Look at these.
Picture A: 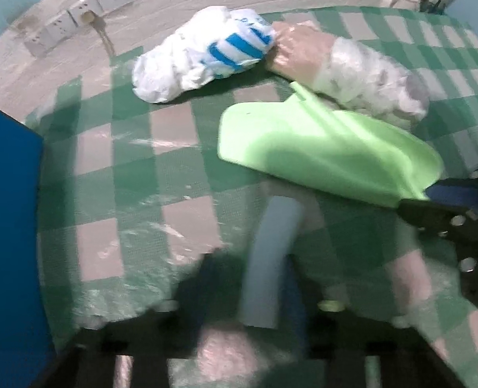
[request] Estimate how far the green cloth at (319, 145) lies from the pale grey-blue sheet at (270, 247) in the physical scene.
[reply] 6.9 cm
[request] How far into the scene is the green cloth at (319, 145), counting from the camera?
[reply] 14.1 cm
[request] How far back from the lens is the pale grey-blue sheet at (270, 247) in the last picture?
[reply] 12.4 cm
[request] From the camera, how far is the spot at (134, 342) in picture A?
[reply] 6.3 cm
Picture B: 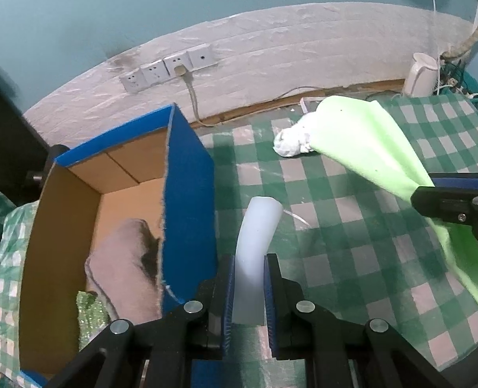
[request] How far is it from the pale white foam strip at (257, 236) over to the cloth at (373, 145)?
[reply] 9.2 cm
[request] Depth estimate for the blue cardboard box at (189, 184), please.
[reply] 22.5 cm
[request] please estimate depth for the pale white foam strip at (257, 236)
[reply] 12.8 cm
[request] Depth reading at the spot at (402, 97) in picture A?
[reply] 11.3 cm
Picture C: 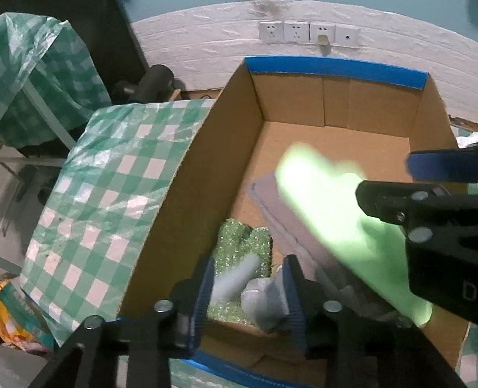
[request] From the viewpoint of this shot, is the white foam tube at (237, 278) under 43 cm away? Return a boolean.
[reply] true
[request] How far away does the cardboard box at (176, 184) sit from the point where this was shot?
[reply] 19.3 cm
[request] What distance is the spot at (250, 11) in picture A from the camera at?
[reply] 12.6 cm
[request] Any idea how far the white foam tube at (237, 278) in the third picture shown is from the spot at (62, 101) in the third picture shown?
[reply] 52.5 cm
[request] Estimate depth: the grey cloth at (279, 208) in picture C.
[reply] 24.5 cm
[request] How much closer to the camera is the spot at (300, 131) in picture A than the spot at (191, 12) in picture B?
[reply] 42.7 cm
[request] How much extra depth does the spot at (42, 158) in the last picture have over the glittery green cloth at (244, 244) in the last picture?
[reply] 39.7 cm
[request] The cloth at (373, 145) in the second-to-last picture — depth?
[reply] 13.3 cm
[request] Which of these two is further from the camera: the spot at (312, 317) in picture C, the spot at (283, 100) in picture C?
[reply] the spot at (283, 100) in picture C
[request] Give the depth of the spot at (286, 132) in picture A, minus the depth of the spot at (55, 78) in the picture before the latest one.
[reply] -47.0 cm
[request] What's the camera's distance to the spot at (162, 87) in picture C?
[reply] 83.1 cm
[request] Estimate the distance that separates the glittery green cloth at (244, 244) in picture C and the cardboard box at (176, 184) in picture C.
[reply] 9.7 cm
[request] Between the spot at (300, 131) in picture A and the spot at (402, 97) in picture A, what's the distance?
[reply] 7.0 cm
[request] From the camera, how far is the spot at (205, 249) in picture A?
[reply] 12.9 cm
